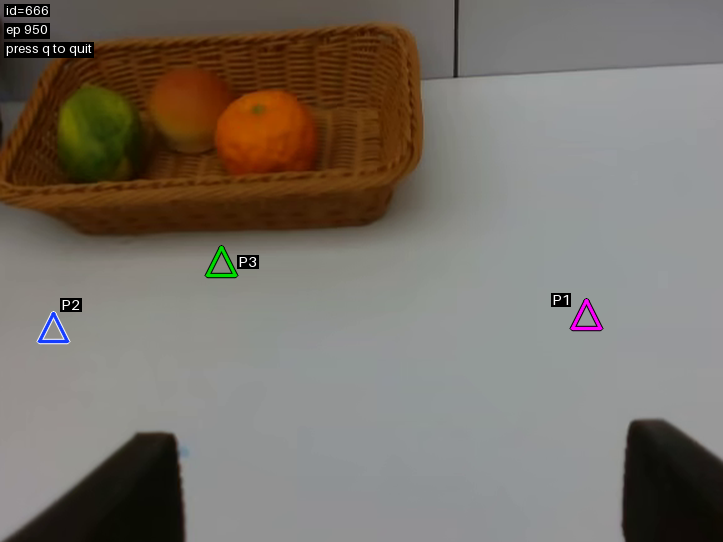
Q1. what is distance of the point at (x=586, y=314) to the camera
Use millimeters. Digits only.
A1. 476

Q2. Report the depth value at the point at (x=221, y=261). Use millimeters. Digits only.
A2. 541

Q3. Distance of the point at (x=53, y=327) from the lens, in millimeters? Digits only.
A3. 511

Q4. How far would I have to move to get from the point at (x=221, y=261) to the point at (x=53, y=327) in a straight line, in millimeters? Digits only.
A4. 119

